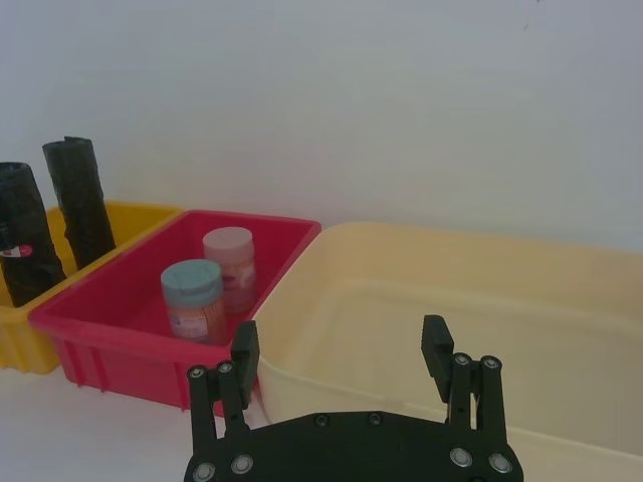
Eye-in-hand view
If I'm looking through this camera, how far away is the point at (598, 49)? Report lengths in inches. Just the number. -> 14.0
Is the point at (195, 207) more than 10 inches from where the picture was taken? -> Yep.
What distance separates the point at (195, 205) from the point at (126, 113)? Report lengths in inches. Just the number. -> 5.9
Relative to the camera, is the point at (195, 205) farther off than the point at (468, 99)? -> Yep.
